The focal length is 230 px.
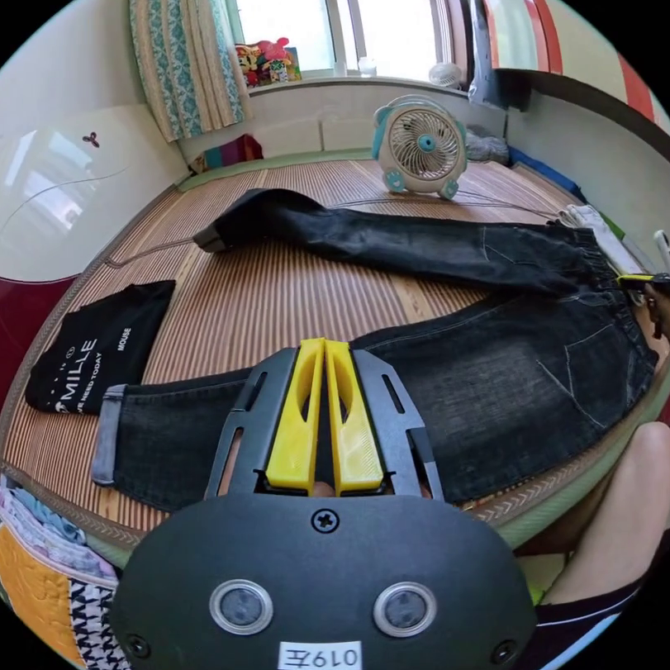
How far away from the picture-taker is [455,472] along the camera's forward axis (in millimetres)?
232

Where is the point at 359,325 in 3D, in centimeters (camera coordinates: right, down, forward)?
(3.9, -1.5, 36.6)

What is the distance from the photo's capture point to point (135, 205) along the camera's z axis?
78.6 centimetres

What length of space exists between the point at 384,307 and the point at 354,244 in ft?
0.575

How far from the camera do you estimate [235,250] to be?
0.546 metres

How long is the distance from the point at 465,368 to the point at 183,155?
212.1 centimetres

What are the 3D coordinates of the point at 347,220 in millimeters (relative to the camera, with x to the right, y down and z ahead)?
(32, -271, 516)

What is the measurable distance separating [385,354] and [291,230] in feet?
1.083

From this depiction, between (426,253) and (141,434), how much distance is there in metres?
0.619

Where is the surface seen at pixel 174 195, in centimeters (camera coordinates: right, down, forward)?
(-96.3, -87.2, 107.2)

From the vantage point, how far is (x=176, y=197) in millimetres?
1041

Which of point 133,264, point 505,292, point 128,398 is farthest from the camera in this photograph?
point 133,264

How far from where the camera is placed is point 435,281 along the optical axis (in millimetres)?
422

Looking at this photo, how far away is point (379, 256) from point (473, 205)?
22.41 inches

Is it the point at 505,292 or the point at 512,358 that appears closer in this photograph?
the point at 512,358

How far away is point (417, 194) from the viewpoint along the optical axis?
72.3 centimetres

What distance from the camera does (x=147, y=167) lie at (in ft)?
2.800

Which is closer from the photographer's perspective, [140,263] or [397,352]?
[397,352]

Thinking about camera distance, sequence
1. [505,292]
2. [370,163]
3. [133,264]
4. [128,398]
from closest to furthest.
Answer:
1. [128,398]
2. [505,292]
3. [133,264]
4. [370,163]

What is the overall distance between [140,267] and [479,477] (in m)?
0.975

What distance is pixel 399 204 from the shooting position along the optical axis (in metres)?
0.659

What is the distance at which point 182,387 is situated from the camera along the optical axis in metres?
0.309

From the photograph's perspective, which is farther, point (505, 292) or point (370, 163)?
point (370, 163)
